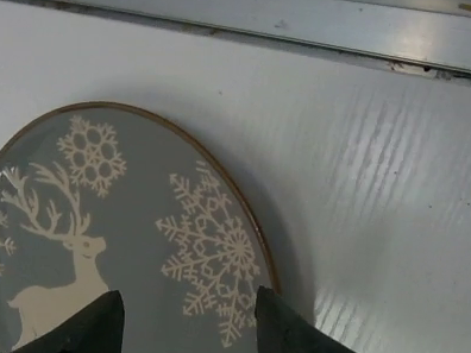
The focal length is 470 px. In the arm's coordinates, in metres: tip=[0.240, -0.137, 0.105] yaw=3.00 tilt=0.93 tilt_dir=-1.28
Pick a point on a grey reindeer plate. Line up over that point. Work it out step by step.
Grey reindeer plate: at (101, 200)
Where the gripper would land: (265, 276)
Error right in the picture ≈ -0.093 m
Error up in the picture ≈ 0.035 m
Picture right, in the arm's axes = (cos(yaw), sin(yaw)) = (cos(3.00), sin(3.00)) = (-0.990, 0.141)
Picture up, in the arm's axes = (-sin(yaw), cos(yaw)) = (-0.141, -0.990)
Move = error right * picture right + error up * picture up = -0.093 * (-0.990, 0.141) + 0.035 * (-0.141, -0.990) = (0.087, -0.048) m
Goal = tip + move = (0.240, -0.137) + (0.087, -0.048) = (0.327, -0.185) m
Length of the move = sqrt(0.087^2 + (-0.048)^2) = 0.099 m
Lined up before moving (within 0.02 m)? 0.099 >= 0.02, so no
